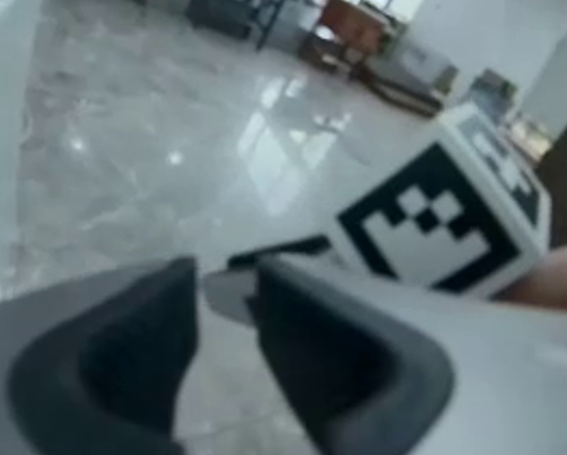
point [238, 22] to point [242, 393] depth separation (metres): 1.7
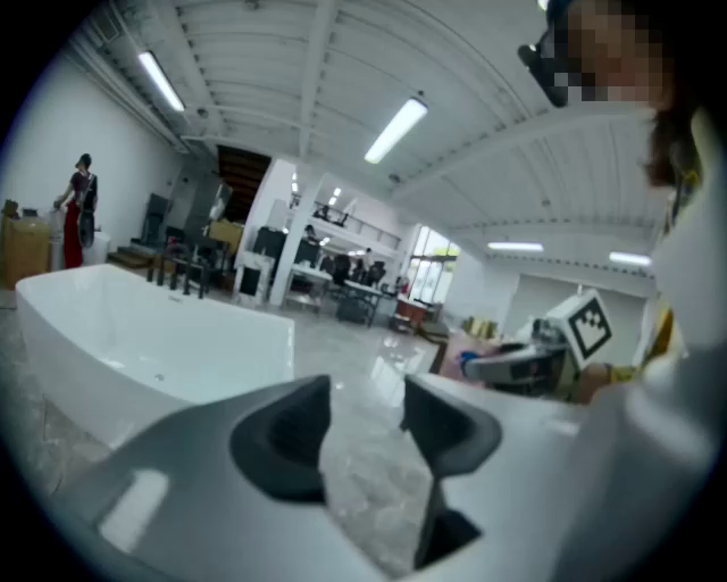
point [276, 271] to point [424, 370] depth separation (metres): 0.9
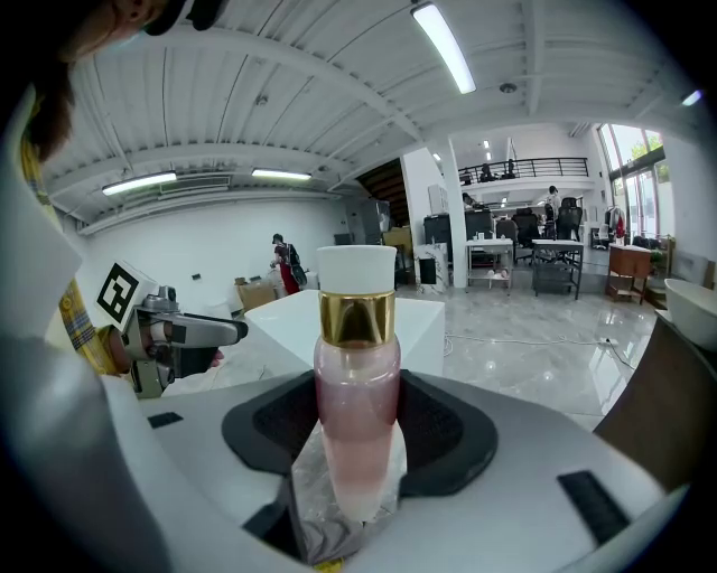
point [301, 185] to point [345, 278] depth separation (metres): 3.8
